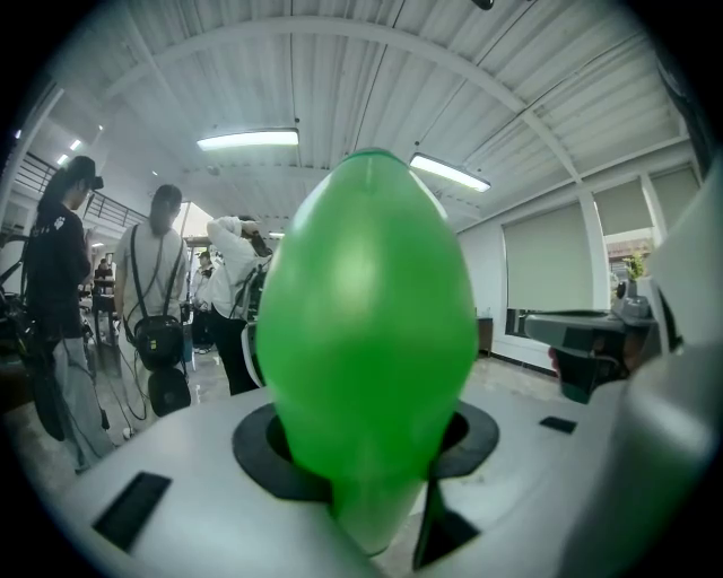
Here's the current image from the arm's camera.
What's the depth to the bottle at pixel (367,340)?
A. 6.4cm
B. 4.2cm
B. 4.2cm
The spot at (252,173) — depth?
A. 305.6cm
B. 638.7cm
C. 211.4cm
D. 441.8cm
C. 211.4cm
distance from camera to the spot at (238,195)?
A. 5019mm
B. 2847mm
B. 2847mm
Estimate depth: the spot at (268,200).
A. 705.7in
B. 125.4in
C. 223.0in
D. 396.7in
B. 125.4in
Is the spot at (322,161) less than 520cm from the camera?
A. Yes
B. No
A. Yes
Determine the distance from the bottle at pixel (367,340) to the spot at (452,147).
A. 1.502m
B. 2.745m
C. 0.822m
B. 2.745m
